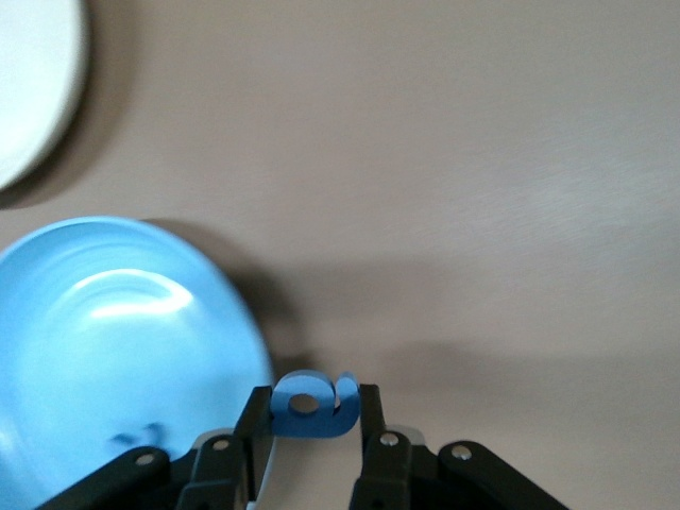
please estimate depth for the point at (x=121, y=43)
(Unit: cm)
Its depth is about 24.8cm.
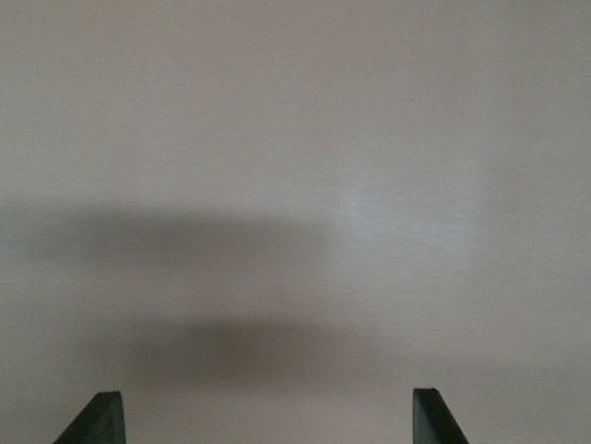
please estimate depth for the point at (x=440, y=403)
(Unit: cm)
Its depth is about 13.5cm.
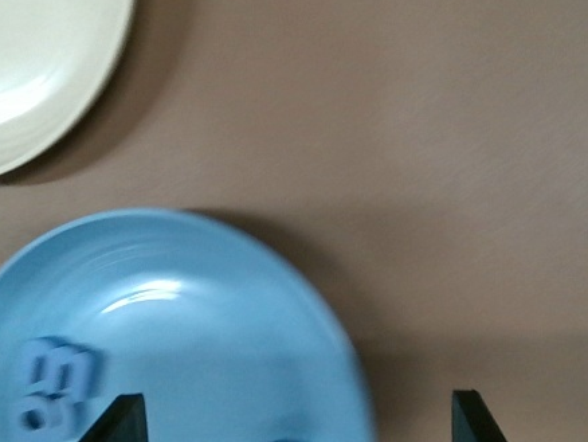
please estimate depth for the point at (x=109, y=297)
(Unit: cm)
Its depth is about 25.7cm.
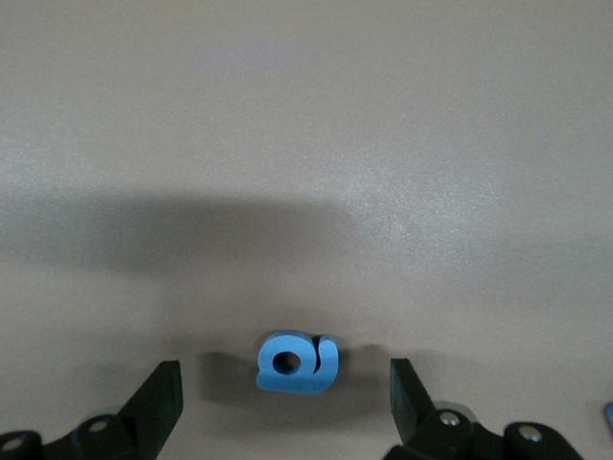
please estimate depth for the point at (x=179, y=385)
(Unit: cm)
Its depth is about 15.0cm.
